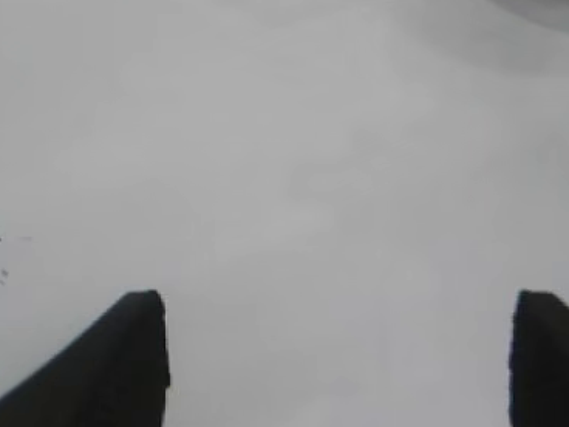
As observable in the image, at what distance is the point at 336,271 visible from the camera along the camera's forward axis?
37.0 cm

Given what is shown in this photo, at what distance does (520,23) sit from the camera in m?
0.437

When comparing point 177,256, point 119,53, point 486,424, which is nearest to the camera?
point 486,424

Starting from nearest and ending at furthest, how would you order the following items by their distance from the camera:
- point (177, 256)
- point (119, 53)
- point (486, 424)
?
1. point (486, 424)
2. point (177, 256)
3. point (119, 53)

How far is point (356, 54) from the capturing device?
434 mm

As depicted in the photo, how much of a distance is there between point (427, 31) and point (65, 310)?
0.785ft

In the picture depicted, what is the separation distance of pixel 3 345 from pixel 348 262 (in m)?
0.157

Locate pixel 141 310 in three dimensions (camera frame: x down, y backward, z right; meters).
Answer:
(0.013, -0.113, -0.020)

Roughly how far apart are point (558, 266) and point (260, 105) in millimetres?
172

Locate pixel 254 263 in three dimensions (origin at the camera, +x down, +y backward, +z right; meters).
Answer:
(0.023, -0.375, -0.014)

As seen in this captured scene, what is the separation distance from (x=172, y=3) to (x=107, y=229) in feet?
0.490

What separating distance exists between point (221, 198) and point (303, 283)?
0.203 ft

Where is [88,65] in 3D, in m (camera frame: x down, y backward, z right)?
(-0.081, -0.444, -0.107)

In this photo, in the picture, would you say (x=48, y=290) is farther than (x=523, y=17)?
No

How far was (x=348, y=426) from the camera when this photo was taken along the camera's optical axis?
334 mm

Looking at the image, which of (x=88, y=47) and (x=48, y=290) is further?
(x=88, y=47)

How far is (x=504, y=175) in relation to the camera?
389 mm

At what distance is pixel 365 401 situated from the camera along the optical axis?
33.9 cm

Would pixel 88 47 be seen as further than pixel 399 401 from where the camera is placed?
Yes

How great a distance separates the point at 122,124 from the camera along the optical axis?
0.422 metres

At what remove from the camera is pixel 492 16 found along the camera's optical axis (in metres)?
0.442

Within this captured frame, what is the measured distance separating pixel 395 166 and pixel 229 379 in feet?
0.432

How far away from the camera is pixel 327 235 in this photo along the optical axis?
380 millimetres
